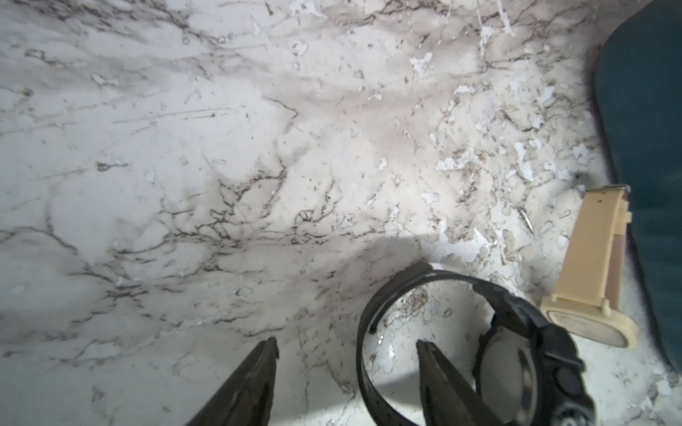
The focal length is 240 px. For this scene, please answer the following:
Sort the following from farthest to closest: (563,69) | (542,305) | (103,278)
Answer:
(563,69), (542,305), (103,278)

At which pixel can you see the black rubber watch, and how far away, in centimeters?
[517,350], 9.7 centimeters

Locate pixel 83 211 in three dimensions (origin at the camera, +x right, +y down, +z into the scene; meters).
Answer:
(-0.107, -0.002, 0.098)

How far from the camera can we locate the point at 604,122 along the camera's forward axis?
14.7 centimetres

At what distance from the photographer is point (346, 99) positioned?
4.82 inches

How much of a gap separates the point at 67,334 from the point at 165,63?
4.45 inches

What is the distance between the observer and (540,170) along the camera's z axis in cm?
14.3

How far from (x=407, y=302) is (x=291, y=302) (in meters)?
0.058

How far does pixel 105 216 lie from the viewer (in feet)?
0.327

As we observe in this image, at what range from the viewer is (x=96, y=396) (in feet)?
0.313

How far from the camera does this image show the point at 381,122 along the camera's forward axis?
125 millimetres

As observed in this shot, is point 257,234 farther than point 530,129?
No

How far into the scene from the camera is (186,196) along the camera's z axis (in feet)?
0.347

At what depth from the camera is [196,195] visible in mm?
107

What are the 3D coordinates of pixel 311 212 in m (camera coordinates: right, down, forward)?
(-0.016, -0.002, 0.116)

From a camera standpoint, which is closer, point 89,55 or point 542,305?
point 89,55

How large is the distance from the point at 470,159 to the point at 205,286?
147mm

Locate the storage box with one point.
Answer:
(649, 110)

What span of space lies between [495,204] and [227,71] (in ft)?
0.504
